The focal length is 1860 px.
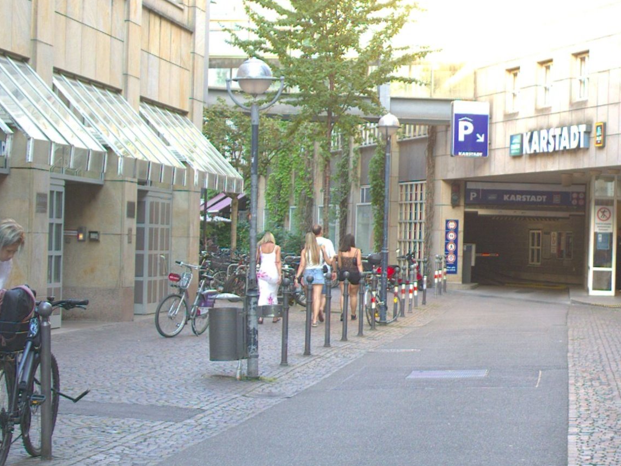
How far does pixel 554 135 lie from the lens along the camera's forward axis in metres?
47.0

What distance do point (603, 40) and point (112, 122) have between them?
66.2 ft

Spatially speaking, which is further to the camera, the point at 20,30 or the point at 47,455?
the point at 20,30

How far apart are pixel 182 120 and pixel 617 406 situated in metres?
18.0

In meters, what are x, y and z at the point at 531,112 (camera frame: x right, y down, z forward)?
(5.86, -3.18, 49.41)

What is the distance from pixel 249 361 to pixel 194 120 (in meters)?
14.7

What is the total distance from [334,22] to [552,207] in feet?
58.3

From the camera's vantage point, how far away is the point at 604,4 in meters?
44.6

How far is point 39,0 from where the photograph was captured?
2583cm

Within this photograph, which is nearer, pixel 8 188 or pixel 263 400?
pixel 263 400

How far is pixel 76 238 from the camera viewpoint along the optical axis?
95.2ft

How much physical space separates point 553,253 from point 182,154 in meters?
32.9

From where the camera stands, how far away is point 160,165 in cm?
2826

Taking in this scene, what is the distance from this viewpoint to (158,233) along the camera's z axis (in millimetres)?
34828

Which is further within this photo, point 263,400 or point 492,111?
point 492,111

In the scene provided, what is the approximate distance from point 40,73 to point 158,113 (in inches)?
284

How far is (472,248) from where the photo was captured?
2179 inches

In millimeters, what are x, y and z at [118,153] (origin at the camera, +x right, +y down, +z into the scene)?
(-2650, -1088, 25861)

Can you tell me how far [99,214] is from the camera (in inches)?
1245

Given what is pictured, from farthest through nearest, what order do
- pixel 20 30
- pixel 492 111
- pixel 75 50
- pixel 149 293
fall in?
pixel 492 111
pixel 149 293
pixel 75 50
pixel 20 30

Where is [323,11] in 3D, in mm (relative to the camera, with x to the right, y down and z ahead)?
(268, -4633, 39262)

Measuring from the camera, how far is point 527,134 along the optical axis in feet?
162

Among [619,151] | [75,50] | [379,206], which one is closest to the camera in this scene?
[75,50]
